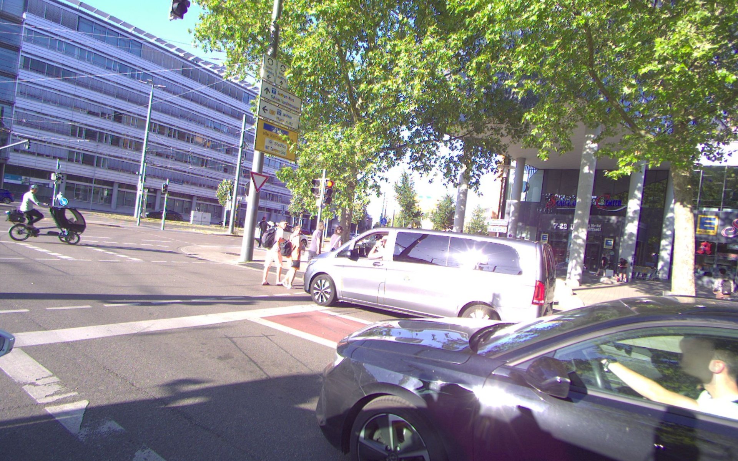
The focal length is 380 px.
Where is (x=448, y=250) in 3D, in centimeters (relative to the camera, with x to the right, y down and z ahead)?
(139, 16, 680)

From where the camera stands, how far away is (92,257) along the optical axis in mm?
10944

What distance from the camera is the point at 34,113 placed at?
1850 inches

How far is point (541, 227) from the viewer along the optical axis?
35258 mm

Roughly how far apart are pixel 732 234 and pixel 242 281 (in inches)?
1499

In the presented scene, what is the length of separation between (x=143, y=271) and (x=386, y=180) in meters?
9.48

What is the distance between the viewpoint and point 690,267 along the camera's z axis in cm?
1115

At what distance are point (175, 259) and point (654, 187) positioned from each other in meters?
37.7

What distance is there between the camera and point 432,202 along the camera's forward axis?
161 ft

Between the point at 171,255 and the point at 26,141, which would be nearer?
the point at 171,255

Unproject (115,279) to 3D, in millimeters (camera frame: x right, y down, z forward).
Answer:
(-5511, 793, 8201)

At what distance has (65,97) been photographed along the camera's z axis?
160 ft

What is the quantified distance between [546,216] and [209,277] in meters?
32.4

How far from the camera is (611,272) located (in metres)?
26.8

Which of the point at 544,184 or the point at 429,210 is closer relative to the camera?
the point at 544,184

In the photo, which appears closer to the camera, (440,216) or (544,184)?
(544,184)

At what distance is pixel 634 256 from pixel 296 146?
25.3 m

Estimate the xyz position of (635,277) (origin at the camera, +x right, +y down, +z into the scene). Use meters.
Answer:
(21.26, 2.86, 30.42)

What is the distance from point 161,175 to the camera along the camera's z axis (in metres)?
59.1

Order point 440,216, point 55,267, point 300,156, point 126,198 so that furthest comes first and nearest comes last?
point 126,198 → point 440,216 → point 300,156 → point 55,267

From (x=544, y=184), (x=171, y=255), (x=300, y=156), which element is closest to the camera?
(x=171, y=255)

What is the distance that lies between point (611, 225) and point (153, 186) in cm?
5994

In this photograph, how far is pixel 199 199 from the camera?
66.0 metres
